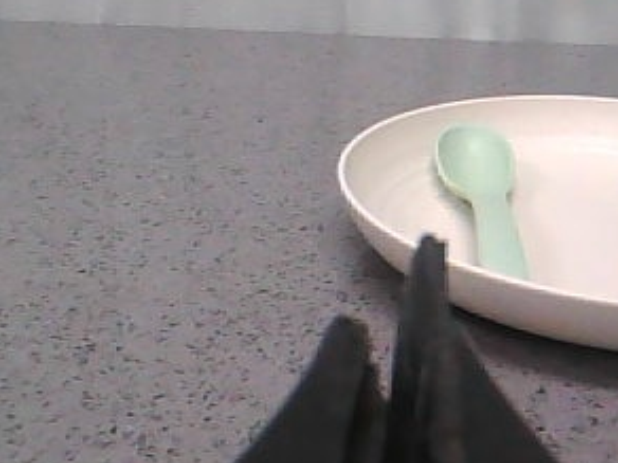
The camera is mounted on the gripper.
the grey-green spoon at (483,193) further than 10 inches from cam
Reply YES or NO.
YES.

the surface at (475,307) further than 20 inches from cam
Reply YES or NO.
NO.

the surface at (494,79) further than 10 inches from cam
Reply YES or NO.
YES.

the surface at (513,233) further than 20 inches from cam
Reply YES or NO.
NO.

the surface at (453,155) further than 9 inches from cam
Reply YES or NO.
YES.

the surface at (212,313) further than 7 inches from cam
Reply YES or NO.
YES.

